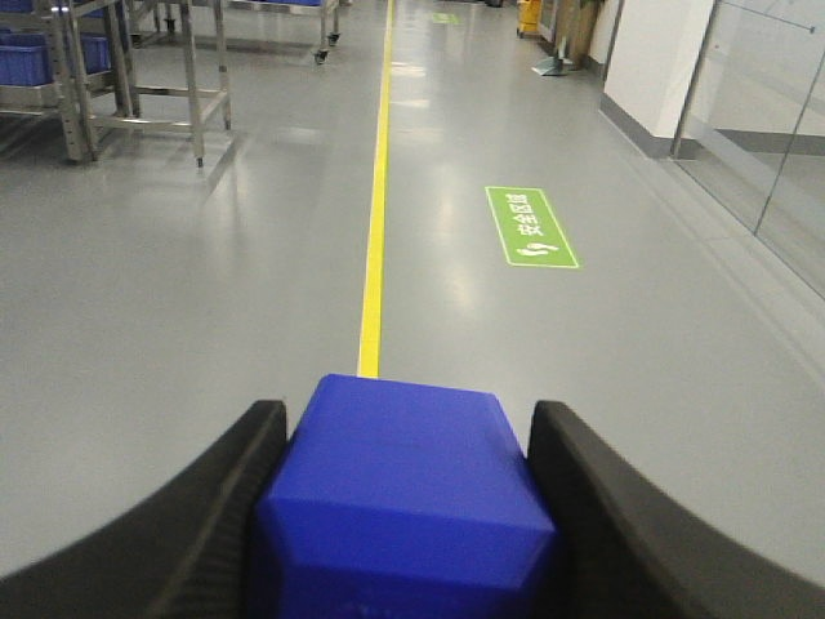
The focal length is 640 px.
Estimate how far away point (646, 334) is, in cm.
198.3
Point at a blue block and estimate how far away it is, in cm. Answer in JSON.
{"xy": [400, 512], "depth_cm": 10.0}
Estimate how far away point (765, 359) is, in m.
1.916
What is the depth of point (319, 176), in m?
2.904
